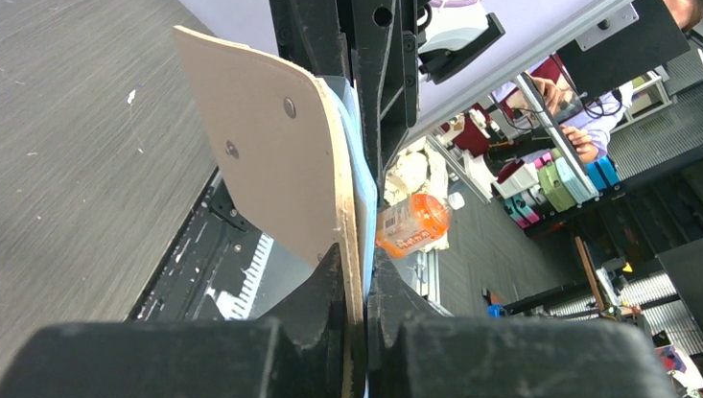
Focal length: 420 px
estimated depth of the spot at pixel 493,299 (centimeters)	335.0
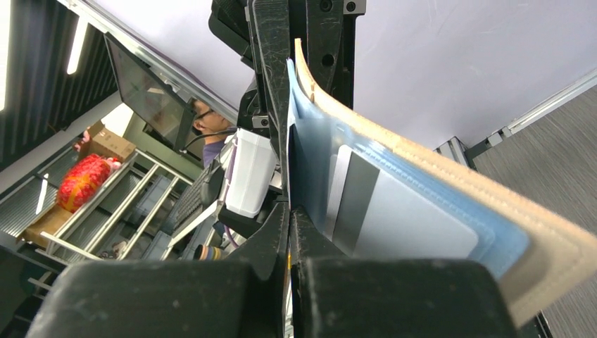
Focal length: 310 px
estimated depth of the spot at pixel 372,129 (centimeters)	10.0
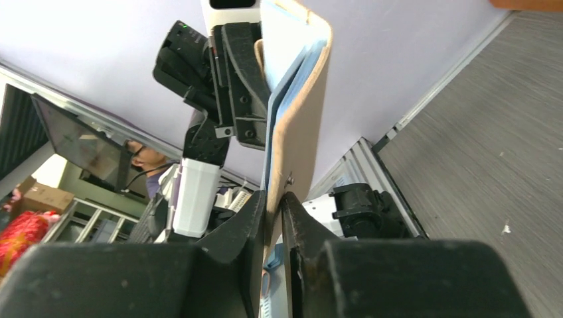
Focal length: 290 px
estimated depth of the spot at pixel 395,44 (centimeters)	64.0
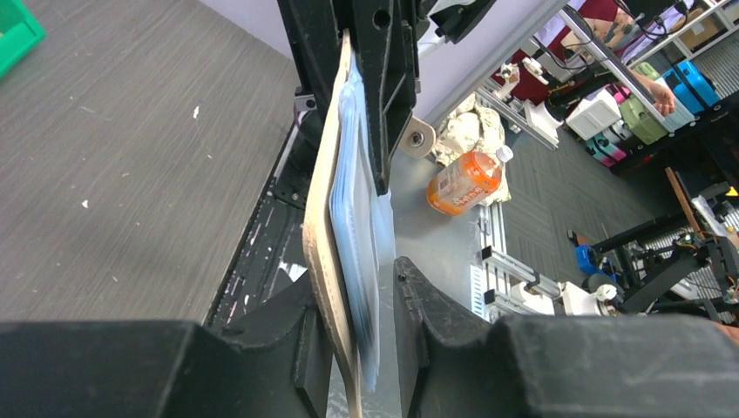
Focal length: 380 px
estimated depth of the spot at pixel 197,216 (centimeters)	54.3
